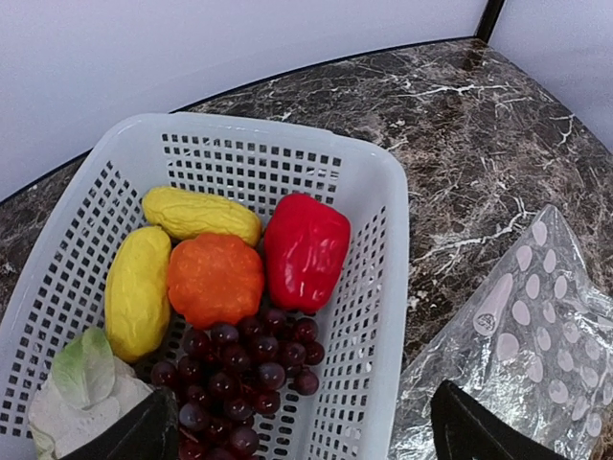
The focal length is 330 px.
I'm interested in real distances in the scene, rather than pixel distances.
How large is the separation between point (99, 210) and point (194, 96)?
269 mm

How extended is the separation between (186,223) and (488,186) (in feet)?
1.187

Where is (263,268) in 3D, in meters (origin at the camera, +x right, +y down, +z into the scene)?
(-0.027, 0.030, 0.260)

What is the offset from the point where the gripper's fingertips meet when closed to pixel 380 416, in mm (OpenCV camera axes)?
(42, 46, 63)

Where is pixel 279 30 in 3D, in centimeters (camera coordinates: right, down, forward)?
(-2.9, -30.2, 43.1)

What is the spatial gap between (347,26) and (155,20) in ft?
1.038

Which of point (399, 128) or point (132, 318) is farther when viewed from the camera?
point (399, 128)

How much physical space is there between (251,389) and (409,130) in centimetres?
37.2

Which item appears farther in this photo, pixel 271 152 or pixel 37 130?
pixel 37 130

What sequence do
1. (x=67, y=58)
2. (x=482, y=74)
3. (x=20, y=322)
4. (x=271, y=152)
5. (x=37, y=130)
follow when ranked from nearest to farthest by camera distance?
(x=20, y=322), (x=271, y=152), (x=67, y=58), (x=37, y=130), (x=482, y=74)

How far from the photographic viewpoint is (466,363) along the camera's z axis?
0.265 metres

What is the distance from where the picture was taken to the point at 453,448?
0.075 meters

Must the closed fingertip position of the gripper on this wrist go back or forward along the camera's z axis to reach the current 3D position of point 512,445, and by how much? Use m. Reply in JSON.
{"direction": "back", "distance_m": 0.041}

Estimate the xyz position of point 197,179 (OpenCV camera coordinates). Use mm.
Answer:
(-96, -49, 301)

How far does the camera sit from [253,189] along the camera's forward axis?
0.302 m

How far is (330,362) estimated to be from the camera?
0.238 meters

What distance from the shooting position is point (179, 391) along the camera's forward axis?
0.200 metres

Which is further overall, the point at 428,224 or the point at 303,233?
the point at 428,224

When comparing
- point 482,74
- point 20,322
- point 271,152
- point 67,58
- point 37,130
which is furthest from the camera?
point 482,74

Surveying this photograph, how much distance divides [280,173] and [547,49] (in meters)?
0.756

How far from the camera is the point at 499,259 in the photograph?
31.8cm

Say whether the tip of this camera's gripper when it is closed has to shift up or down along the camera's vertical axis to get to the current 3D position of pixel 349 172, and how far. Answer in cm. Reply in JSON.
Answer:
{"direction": "up", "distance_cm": 10.0}

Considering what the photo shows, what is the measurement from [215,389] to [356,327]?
0.106 meters

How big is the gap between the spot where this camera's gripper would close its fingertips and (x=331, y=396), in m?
0.137

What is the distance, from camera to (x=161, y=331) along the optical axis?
241mm

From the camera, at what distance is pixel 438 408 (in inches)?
3.41

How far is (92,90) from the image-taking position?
1.138 ft
